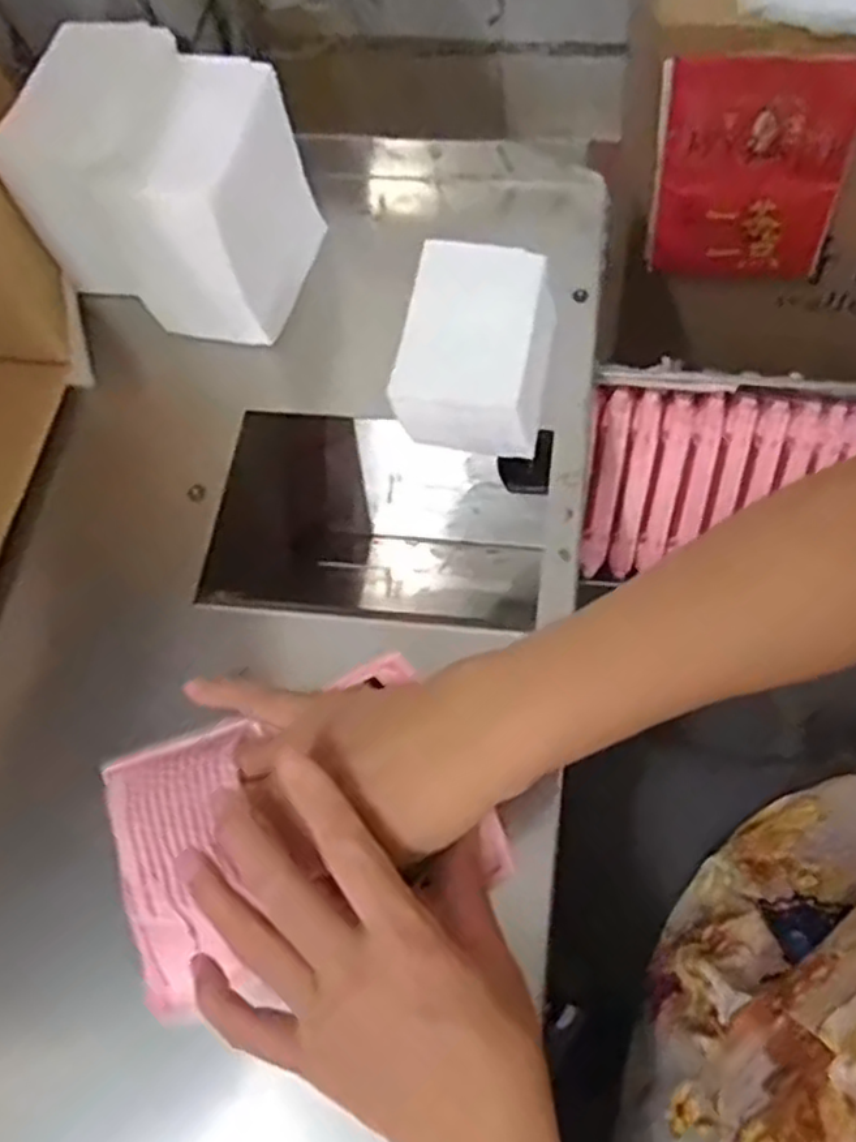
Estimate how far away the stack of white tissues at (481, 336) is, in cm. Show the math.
Edges: (487, 243), (455, 450)
True size ~ 11.3 cm
Size in the image = sqrt((487 - 455)**2 + (450 - 243)**2) = 209 px
Focal length ~ 880 px
Distance = focal length * true size / size in the image = 880 * 11.3 / 209 = 47.6 cm
